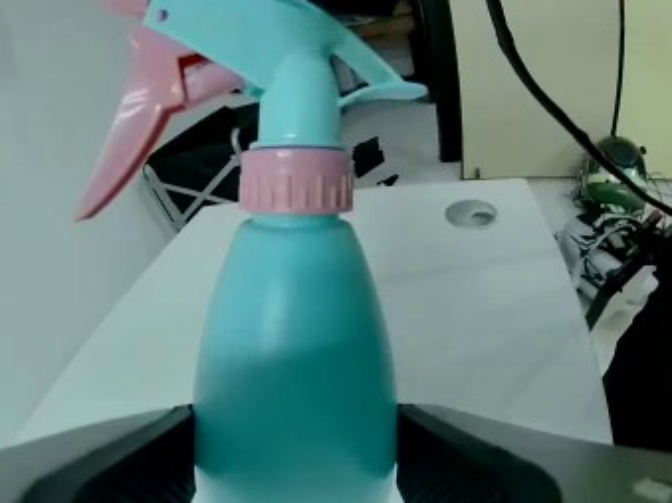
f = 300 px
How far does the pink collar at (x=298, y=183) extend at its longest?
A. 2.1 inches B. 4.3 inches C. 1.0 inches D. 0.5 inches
C
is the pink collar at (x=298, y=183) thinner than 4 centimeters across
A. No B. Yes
B
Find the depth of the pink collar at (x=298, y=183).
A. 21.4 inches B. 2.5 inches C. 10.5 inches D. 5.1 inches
B
